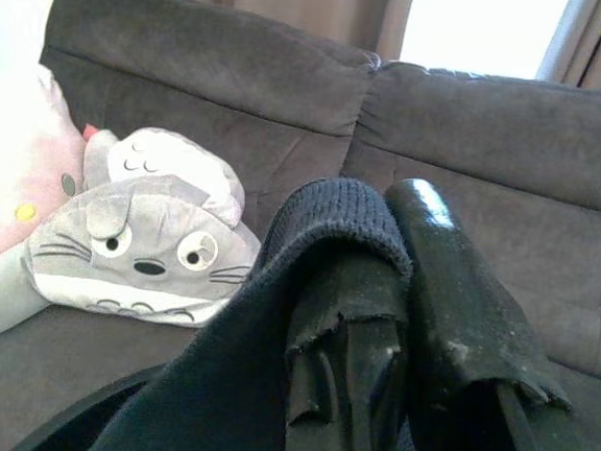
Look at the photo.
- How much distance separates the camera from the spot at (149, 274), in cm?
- 63.9 cm
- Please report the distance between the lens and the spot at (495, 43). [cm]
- 103.5 cm
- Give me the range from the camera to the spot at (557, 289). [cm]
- 77.8 cm
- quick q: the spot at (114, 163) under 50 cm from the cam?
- No
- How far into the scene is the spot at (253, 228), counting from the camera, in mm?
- 926 mm
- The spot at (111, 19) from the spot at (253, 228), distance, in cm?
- 60.5 cm
